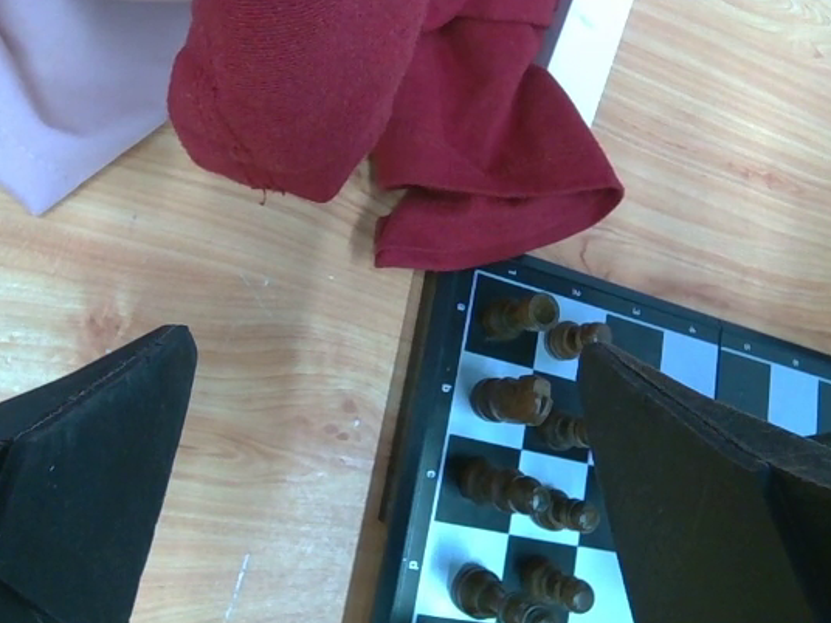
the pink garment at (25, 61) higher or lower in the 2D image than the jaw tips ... higher
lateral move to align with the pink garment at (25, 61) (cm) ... 11.9 to the left
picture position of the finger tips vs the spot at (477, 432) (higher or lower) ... higher
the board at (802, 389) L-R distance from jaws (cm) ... 19.7 to the right
